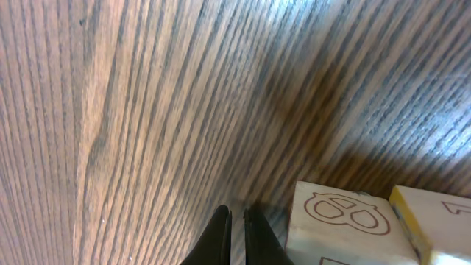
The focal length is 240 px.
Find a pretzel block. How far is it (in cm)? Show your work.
Pixel: (346, 230)
Edge pixels: (290, 223), (398, 223)
Apparent size = 398 - 290 = 108 px
Actual size: about 3.0 cm
Depth = focal length * actual size / apparent size = 240 * 3.0 / 108 = 6.7 cm
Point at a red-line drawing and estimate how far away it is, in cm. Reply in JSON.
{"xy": [347, 207], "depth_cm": 7.1}
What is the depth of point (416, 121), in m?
0.07
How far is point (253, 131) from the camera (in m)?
0.09
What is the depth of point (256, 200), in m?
0.10
